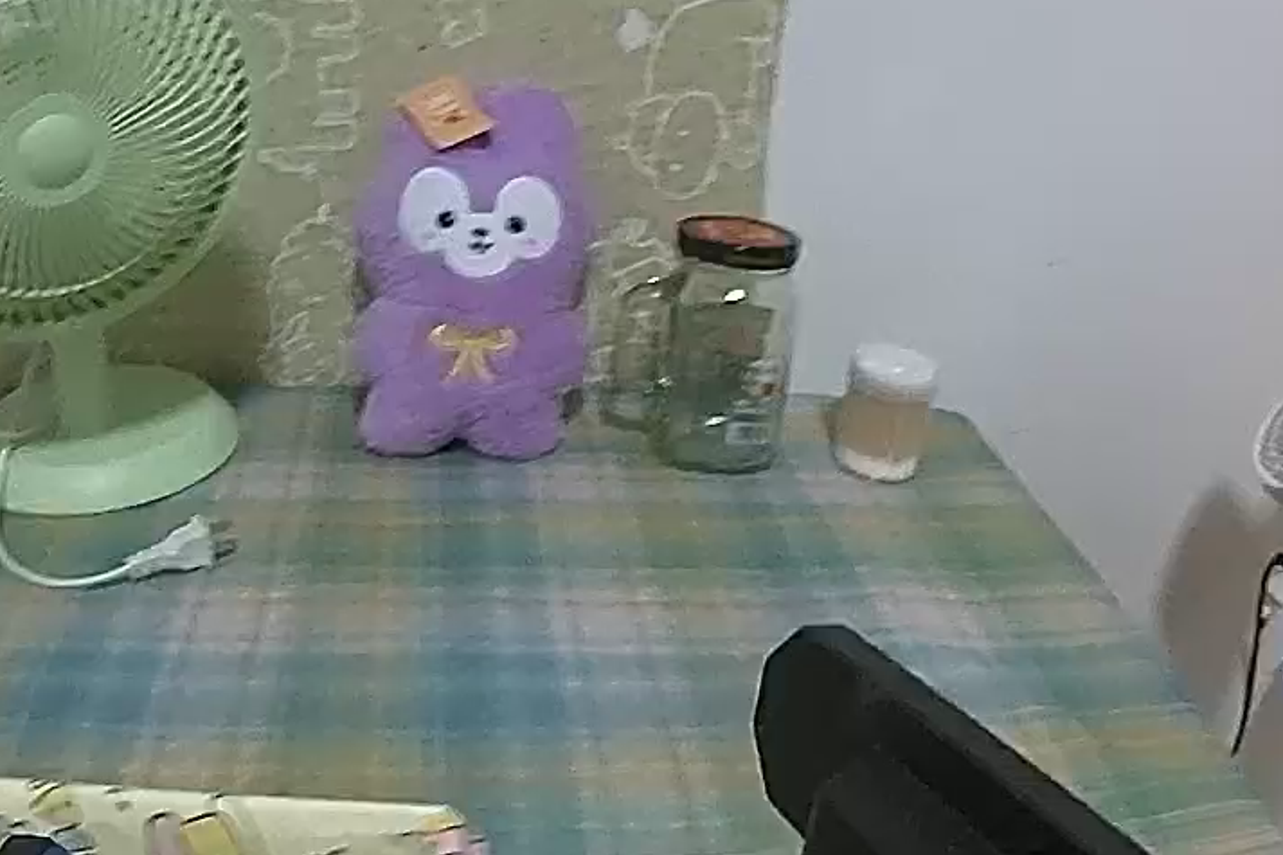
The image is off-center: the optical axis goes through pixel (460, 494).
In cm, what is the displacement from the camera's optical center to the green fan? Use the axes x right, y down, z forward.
(-19.8, -19.2, 43.7)
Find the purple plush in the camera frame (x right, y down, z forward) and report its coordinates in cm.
(-0.4, -17.1, 61.0)
